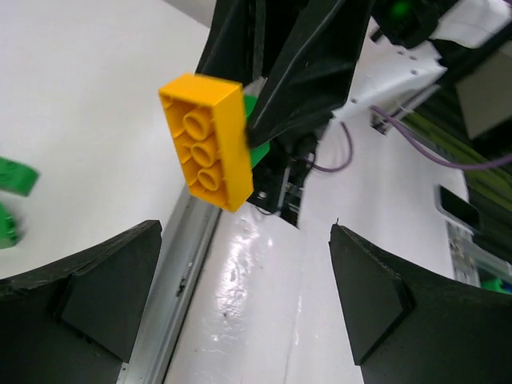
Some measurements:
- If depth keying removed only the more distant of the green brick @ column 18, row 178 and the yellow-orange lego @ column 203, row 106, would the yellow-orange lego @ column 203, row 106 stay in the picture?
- yes
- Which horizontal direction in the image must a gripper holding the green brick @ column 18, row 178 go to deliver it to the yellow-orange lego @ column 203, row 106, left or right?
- right
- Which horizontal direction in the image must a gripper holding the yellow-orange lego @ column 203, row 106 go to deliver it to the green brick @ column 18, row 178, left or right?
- left
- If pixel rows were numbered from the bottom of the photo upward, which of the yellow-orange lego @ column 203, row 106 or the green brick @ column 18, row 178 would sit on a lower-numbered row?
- the green brick
